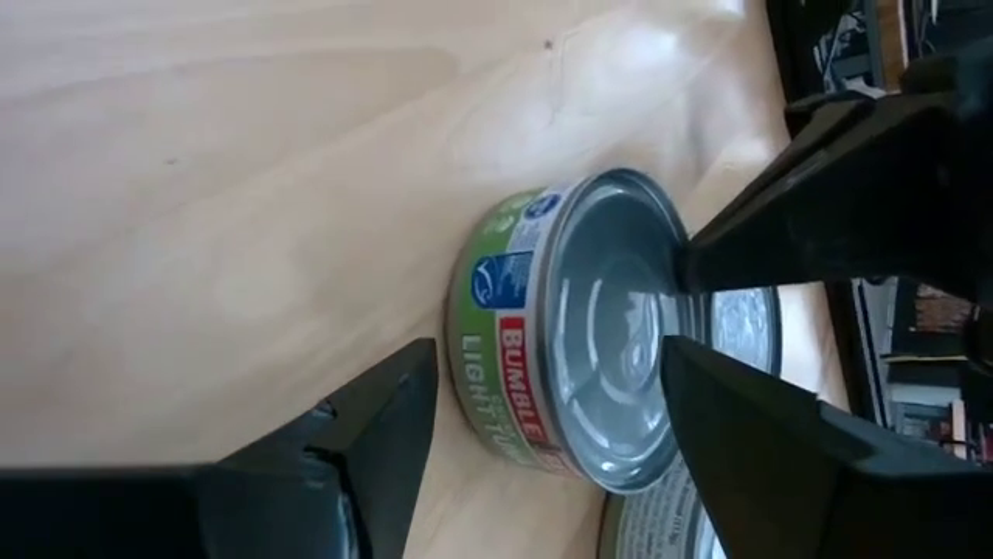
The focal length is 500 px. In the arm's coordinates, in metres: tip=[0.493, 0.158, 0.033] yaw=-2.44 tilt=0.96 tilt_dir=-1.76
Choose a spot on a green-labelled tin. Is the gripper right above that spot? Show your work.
Green-labelled tin: pixel (534, 350)
Going straight down, the gripper lands at: (533, 362)
Error right in the image: about -0.002 m
Error up in the image: about 0.003 m
Image right, in the arm's axes = (cos(yaw), sin(yaw)) = (cos(-2.44), sin(-2.44)) = (-0.764, -0.645)
Image up, in the arm's axes = (-sin(yaw), cos(yaw)) = (0.645, -0.764)
Move = error right * image right + error up * image up = -0.002 * (-0.764, -0.645) + 0.003 * (0.645, -0.764) = (0.003, -0.001) m
Goal = tip + move = (0.493, 0.158) + (0.003, -0.001) = (0.496, 0.157) m
Length of the move = sqrt(0.003^2 + (-0.001)^2) = 0.003 m
Lined up (within 0.02 m)? 0.003 < 0.02, so yes
